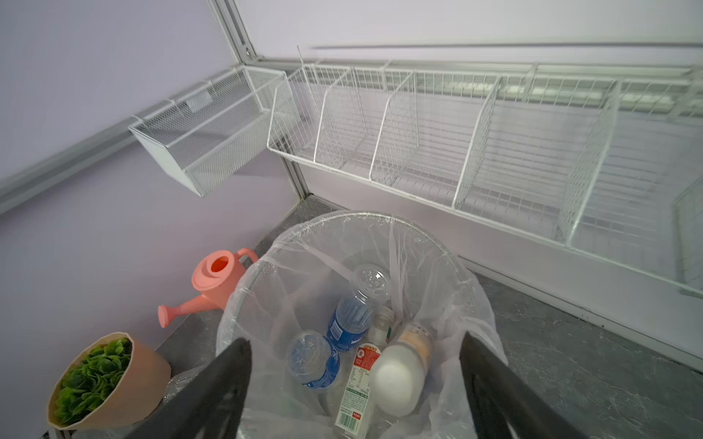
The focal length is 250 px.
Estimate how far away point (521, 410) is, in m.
0.062
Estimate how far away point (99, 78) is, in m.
0.411
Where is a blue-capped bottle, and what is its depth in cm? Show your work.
Position in the image: (360, 304)
Endpoints: (339, 350), (379, 268)
Size in pixels = √((379 - 339)² + (350 - 268)²) = 91 px
Real size ≈ 13.9 cm
Distance from the camera = focal length × real size / size in pixels = 250 × 13.9 / 91 = 38.2 cm
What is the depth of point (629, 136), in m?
0.269
